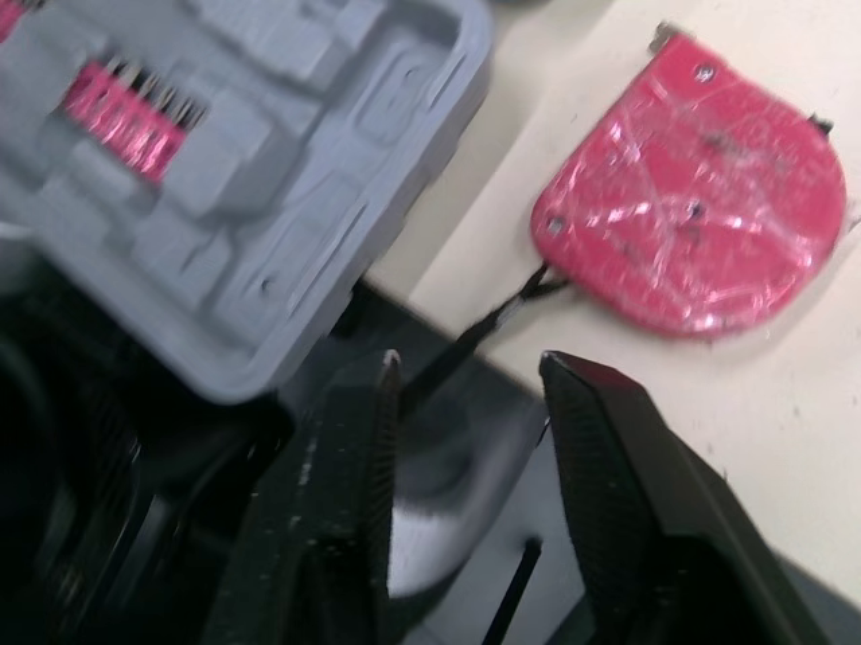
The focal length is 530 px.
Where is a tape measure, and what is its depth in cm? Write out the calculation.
Position in the image: (700, 227)
Edge pixels: (618, 313), (779, 99)
Size in the image = √((779 − 618)² + (313 − 99)²) = 268 px
Actual size ≈ 6.0 cm
Depth = focal length × actual size ÷ size in the image = 530 × 6.0 ÷ 268 = 11.9 cm
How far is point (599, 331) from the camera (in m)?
0.134
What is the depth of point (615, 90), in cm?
13.6
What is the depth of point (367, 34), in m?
0.143
